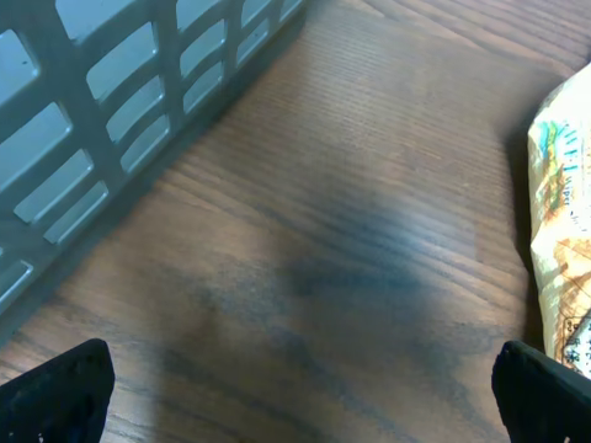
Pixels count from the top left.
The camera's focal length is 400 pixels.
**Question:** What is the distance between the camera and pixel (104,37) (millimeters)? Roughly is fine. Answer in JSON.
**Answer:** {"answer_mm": 103}

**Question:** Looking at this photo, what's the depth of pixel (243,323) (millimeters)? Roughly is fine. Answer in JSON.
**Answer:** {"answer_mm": 182}

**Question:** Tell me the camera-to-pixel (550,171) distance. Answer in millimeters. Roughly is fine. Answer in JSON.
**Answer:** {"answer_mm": 187}

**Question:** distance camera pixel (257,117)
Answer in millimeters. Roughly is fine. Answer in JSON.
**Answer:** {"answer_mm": 226}

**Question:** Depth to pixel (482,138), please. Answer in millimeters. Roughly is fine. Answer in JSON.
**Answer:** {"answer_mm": 239}

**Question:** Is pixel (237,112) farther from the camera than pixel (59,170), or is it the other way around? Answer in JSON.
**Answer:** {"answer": "pixel (237,112)"}

